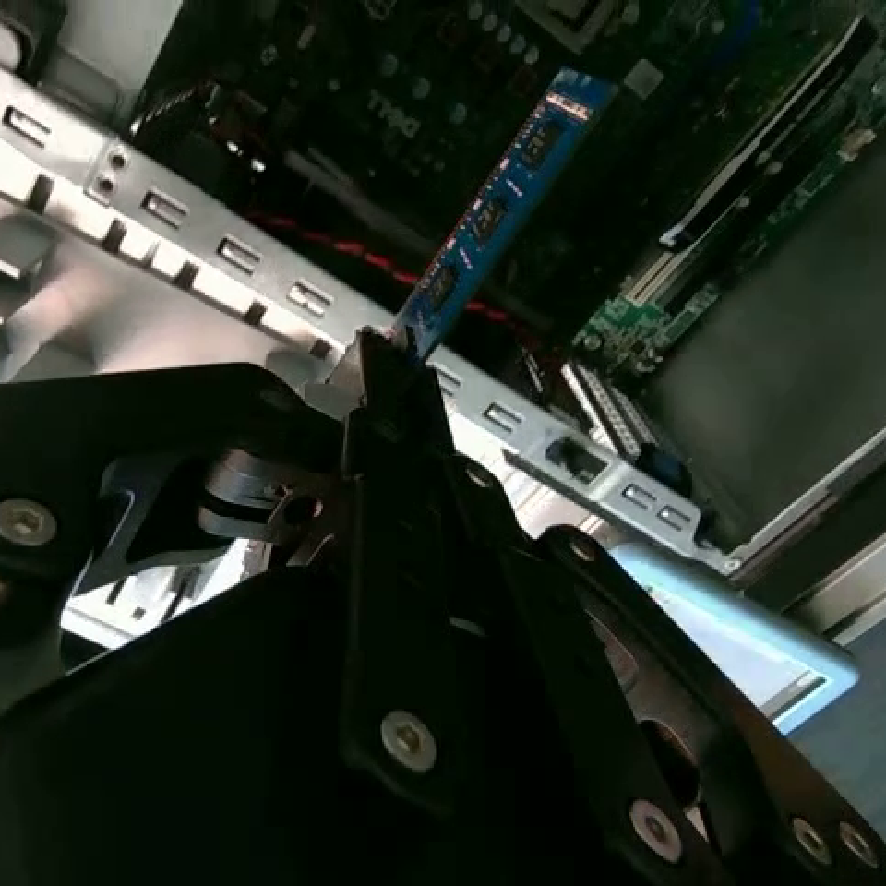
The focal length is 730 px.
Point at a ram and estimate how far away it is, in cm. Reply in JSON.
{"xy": [504, 192], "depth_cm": 15.1}
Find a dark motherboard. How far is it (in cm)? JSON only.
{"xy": [357, 91], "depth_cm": 31.2}
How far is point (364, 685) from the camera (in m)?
0.070
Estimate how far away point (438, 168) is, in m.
0.325
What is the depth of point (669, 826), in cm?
7.0
